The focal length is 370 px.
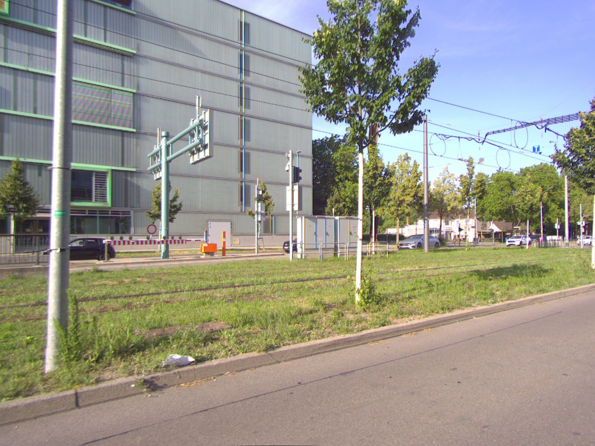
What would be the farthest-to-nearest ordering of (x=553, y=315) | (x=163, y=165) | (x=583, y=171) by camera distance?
(x=163, y=165) > (x=583, y=171) > (x=553, y=315)

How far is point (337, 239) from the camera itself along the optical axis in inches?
815

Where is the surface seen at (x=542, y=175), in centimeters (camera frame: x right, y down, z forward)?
(5021, -929, 7793)

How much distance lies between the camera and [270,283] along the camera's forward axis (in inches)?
389

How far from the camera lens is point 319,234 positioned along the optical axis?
65.0 feet

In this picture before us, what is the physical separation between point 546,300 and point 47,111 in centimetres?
941

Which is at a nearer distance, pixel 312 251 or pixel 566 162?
pixel 566 162

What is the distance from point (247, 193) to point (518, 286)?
35005mm

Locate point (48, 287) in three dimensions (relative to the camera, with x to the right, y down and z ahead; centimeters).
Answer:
(-603, 150, 854)

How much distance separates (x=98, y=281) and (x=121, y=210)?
2615 centimetres

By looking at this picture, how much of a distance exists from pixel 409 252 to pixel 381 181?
16.5ft

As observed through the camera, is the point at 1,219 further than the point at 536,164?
No

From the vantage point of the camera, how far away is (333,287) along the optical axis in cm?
909

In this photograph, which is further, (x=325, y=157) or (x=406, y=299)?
(x=325, y=157)

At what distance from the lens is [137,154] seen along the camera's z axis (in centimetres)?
3428

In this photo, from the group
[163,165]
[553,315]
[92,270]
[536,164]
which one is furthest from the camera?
[536,164]

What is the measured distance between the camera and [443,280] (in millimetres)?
10398

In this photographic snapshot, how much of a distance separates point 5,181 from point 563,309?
30019 millimetres

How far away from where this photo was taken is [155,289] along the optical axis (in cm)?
882

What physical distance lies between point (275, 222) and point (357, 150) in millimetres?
37419

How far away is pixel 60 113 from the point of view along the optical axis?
3488 mm

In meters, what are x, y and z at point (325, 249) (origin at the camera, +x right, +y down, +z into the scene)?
(1.53, 1.39, 20.17)

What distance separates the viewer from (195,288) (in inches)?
353
